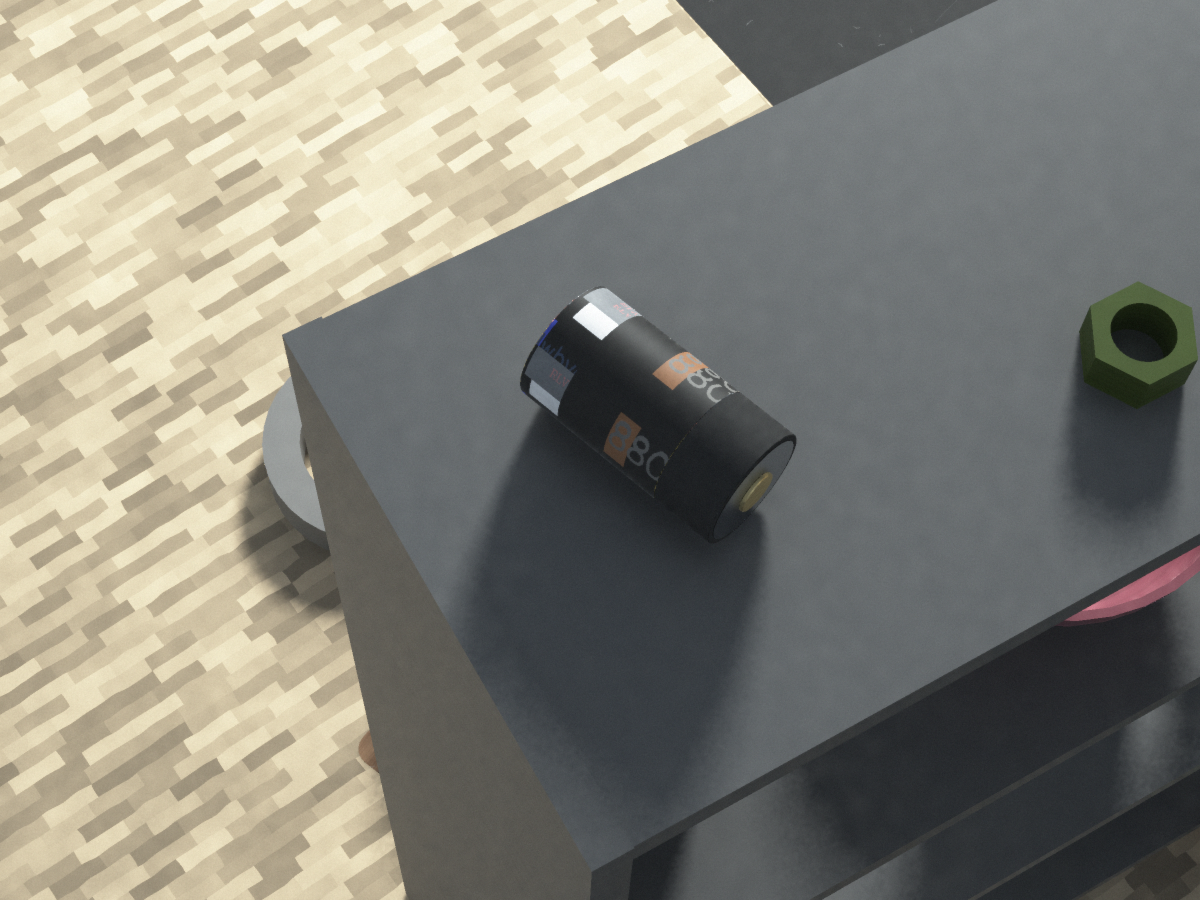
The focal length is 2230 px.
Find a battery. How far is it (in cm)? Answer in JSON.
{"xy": [657, 413], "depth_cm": 52.5}
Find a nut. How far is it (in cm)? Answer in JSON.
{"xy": [1148, 320], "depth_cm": 56.8}
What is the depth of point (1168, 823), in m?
1.067
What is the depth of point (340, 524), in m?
0.637
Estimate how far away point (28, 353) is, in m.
1.179
